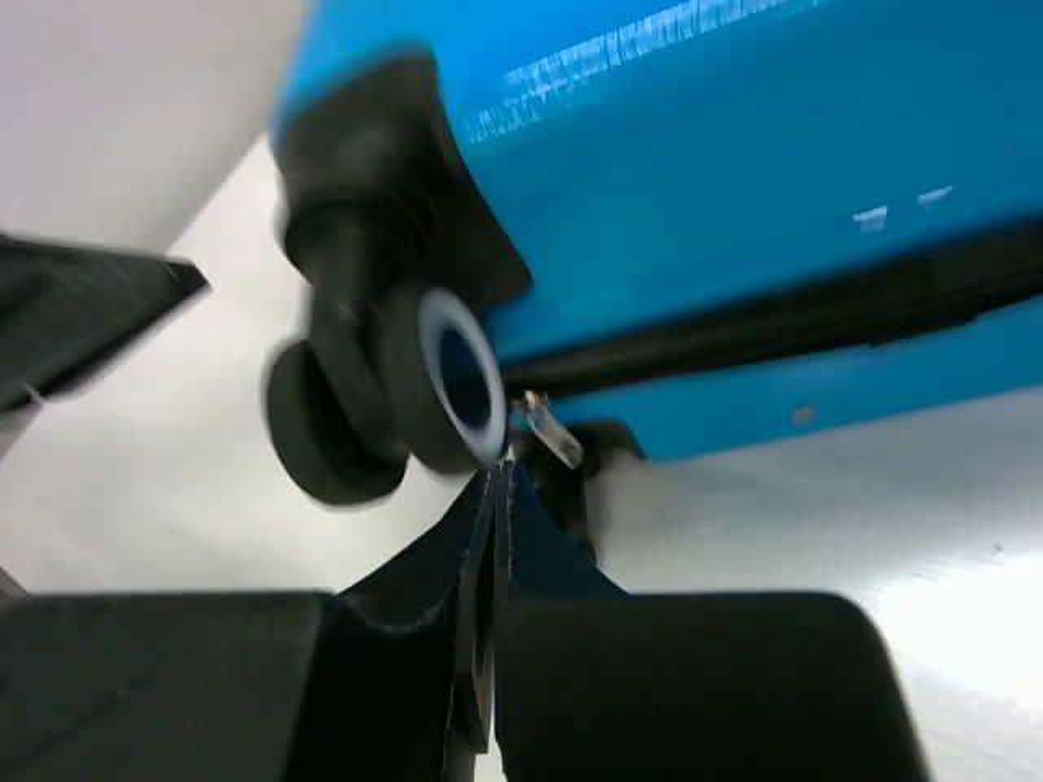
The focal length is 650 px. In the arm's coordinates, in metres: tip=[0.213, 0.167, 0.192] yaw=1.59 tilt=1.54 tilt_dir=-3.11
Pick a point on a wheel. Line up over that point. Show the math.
Wheel: at (440, 399)
Where the gripper would land: (678, 665)
Gap right in the image ≈ -0.006 m
Gap up in the image ≈ 0.012 m
Image right, in the arm's axes = (cos(yaw), sin(yaw)) = (cos(1.59), sin(1.59)) = (-0.019, 1.000)
Image up, in the arm's axes = (-sin(yaw), cos(yaw)) = (-1.000, -0.019)
Move = gap right × image right + gap up × image up = -0.006 × (-0.019, 1.000) + 0.012 × (-1.000, -0.019) = (-0.012, -0.006) m
New position = tip + move = (0.213, 0.167) + (-0.012, -0.006) = (0.201, 0.161) m
Length of the move = √((-0.012)² + (-0.006)²) = 0.013 m
Lined up before moving (within 0.02 m)? 0.013 < 0.02, so yes
